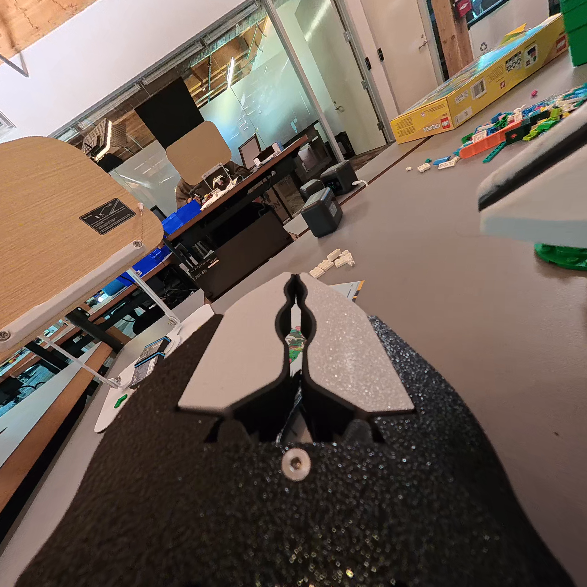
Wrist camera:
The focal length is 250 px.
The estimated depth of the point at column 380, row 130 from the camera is 13.7 ft.
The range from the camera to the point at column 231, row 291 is 1.6 ft.
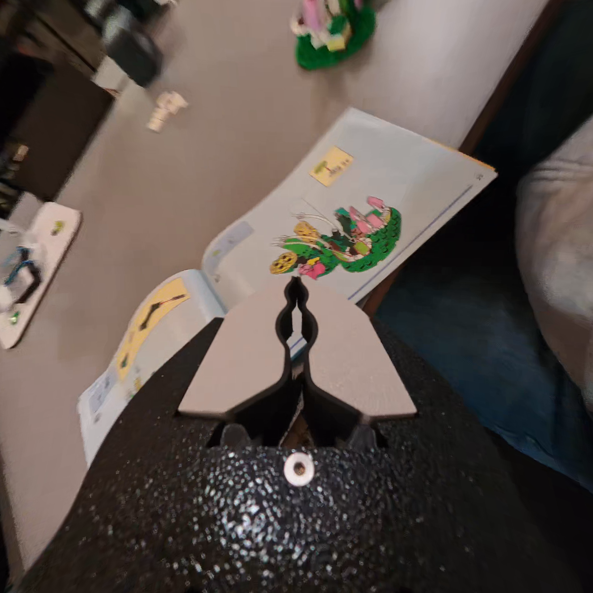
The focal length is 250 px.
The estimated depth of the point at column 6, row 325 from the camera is 1.3 ft.
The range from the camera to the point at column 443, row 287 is 0.8 ft.
